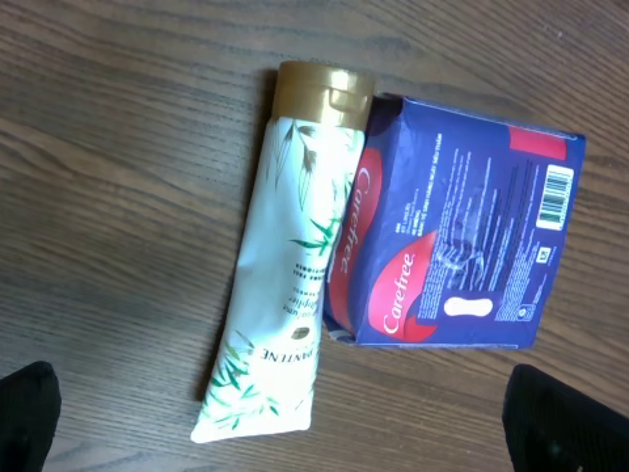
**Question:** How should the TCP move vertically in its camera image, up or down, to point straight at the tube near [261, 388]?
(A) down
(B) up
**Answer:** (A)

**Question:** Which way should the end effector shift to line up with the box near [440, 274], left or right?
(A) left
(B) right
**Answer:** (B)

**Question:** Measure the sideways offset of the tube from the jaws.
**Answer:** left: 0.7 cm

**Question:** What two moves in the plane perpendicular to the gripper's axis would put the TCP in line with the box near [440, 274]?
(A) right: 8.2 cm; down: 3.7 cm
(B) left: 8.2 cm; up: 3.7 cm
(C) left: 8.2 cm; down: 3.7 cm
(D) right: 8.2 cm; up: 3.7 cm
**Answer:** (A)

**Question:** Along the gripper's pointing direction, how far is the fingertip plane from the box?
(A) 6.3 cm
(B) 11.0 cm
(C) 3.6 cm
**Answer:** (B)

